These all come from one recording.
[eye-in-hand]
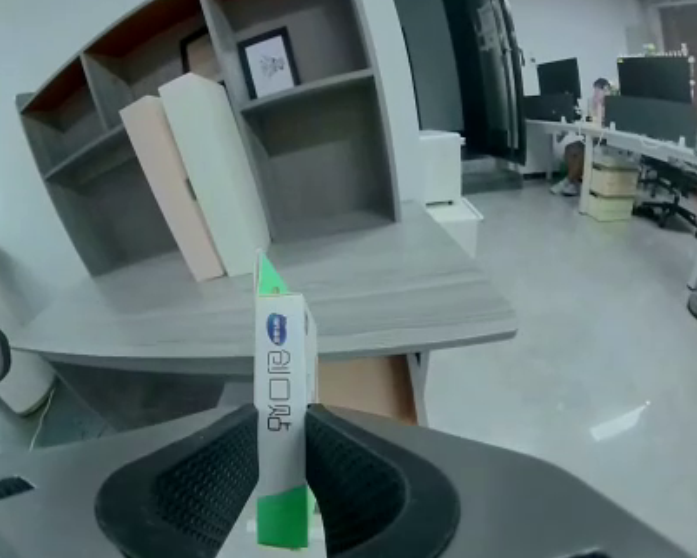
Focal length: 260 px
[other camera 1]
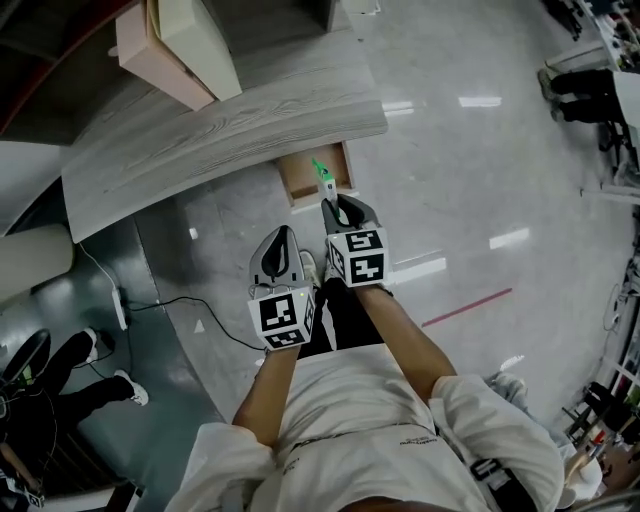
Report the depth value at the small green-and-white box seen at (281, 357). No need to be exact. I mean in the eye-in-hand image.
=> 11 centimetres
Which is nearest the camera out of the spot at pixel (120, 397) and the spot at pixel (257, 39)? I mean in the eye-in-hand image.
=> The spot at pixel (257, 39)
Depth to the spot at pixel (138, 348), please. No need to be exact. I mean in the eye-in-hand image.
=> 29 centimetres
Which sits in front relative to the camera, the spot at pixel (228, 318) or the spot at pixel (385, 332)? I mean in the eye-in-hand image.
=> The spot at pixel (385, 332)
